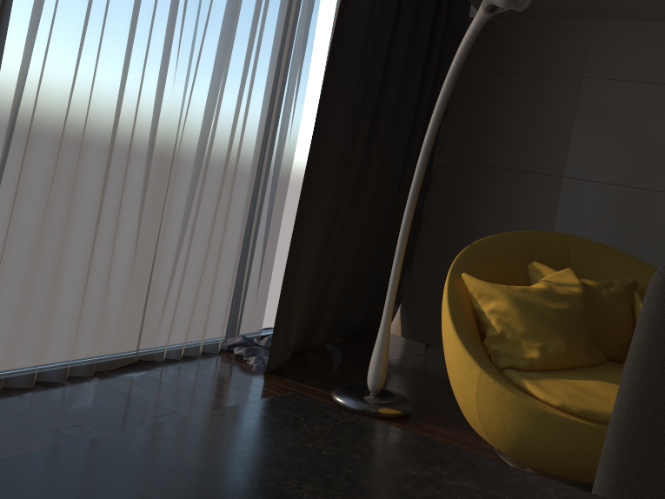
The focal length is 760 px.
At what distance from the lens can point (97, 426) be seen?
2.85m

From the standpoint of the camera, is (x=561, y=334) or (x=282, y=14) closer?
(x=561, y=334)

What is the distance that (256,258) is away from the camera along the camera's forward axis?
175 inches

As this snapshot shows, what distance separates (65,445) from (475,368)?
8.22 ft

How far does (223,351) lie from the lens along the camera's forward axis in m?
4.37

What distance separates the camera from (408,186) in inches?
210

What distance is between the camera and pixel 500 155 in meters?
5.44

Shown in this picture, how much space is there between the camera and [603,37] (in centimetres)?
500

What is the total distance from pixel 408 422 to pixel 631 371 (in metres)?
2.67

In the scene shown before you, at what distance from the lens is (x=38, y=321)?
10.2 feet

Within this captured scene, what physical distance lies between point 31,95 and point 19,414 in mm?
1141

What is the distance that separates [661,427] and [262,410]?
21.0 inches

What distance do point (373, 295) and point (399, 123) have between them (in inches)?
49.4

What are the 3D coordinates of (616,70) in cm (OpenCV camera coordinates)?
(190, -120, 495)

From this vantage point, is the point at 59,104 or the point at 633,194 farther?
the point at 633,194

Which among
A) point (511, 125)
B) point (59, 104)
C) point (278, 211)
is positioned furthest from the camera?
point (511, 125)

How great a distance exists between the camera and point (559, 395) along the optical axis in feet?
9.40

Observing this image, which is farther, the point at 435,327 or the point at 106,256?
the point at 435,327

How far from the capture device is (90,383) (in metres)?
3.35

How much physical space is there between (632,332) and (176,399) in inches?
81.4

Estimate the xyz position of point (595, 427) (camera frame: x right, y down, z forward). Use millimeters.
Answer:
(969, 656, 2775)

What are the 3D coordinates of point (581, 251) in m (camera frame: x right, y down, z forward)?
(1.26, 0.01, 3.78)

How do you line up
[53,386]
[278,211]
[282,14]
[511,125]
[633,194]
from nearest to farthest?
[53,386], [282,14], [278,211], [633,194], [511,125]
